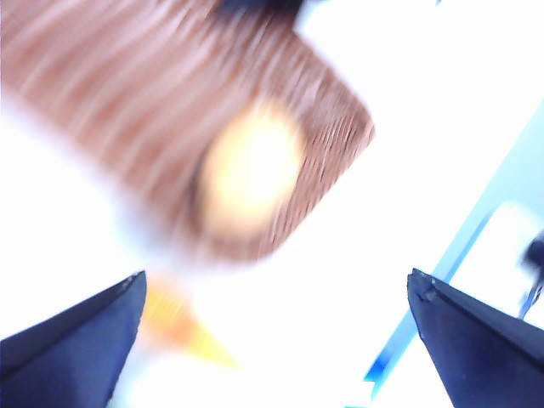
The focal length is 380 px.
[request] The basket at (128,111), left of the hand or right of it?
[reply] Left, I think.
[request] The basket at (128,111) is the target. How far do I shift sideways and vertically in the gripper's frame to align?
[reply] Move the gripper 11.8cm to the left and 3.3cm up.
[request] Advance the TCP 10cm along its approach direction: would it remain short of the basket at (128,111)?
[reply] yes
